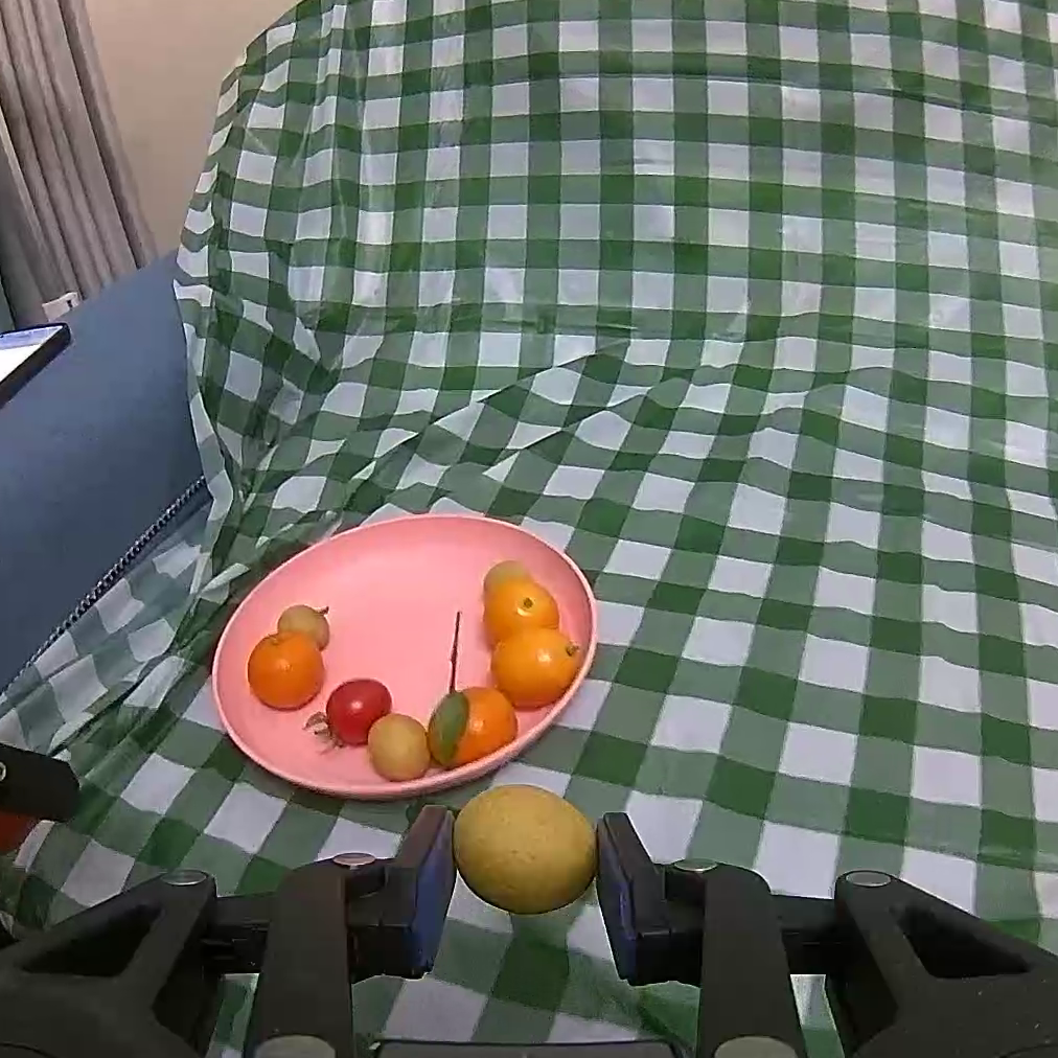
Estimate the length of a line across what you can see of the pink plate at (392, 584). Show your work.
True span ≈ 19.8 cm
Opposite edges: (215, 704), (595, 608)
Span in pixels = √((595 − 215)² + (704 − 608)²) = 392 px
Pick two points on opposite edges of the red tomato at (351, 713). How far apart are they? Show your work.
True span ≈ 3.4 cm
Opposite edges: (332, 737), (377, 681)
Span in pixels = √((377 − 332)² + (737 − 681)²) = 72 px
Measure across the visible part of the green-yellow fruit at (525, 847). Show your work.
True span ≈ 2.3 cm
Opposite edges: (525, 786), (525, 913)
Span in pixels = 913 − 786 = 127 px
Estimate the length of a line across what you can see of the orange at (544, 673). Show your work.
True span ≈ 3.7 cm
Opposite edges: (508, 638), (564, 693)
Span in pixels = √((564 − 508)² + (693 − 638)²) = 78 px
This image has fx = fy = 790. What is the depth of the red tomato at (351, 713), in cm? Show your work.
Depth = focal length × true span / span in pixels = 790 × 3.4 / 72 = 37.3 cm
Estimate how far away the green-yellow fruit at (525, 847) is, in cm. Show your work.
Depth = focal length × true span / span in pixels = 790 × 2.3 / 127 = 14.3 cm
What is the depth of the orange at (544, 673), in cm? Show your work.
Depth = focal length × true span / span in pixels = 790 × 3.7 / 78 = 37.5 cm
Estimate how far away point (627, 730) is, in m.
0.365
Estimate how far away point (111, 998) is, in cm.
6.1
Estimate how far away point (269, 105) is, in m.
0.566
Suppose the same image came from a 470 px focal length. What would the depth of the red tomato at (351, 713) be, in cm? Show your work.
Depth = focal length × true span / span in pixels = 470 × 3.4 / 72 = 22.2 cm
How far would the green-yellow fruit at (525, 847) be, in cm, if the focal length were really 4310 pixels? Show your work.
Depth = focal length × true span / span in pixels = 4310 × 2.3 / 127 = 78.1 cm
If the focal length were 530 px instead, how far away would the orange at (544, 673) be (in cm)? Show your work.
Depth = focal length × true span / span in pixels = 530 × 3.7 / 78 = 25.1 cm
